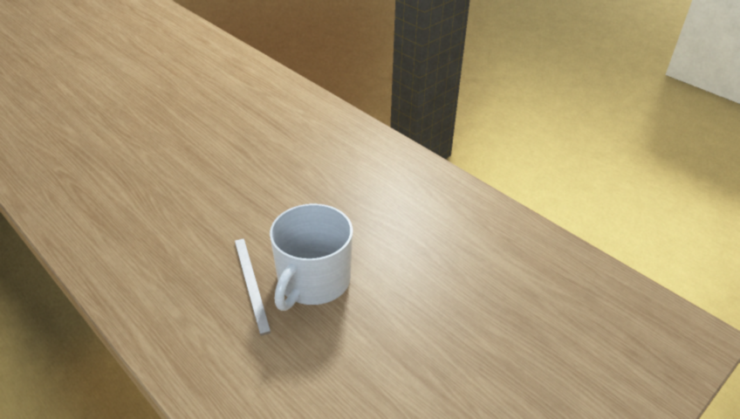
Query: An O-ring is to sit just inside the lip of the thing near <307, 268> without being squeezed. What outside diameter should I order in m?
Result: 0.085
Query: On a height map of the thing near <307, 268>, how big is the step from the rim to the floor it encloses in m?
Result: 0.071
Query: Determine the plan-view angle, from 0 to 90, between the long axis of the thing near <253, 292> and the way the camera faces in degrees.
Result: 20
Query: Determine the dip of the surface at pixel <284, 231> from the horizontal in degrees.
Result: 88
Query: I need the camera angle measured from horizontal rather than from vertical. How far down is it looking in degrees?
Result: 41
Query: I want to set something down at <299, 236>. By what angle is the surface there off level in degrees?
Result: 88
